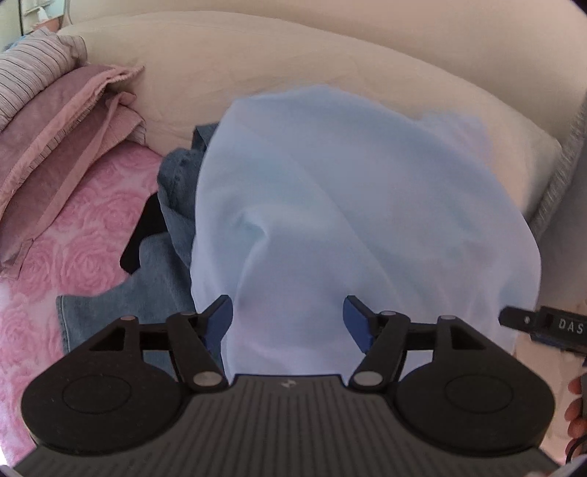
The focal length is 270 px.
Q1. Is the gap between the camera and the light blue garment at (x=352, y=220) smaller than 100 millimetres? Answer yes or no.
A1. no

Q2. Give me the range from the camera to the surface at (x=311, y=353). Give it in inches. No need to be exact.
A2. 7 inches

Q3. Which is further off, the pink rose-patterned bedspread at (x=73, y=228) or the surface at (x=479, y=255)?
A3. the pink rose-patterned bedspread at (x=73, y=228)

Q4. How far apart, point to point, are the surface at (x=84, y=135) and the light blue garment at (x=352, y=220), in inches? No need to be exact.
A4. 20 inches

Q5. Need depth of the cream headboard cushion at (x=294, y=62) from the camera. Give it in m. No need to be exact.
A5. 0.32 metres

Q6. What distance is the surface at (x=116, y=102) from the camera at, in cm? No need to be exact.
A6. 41 centimetres

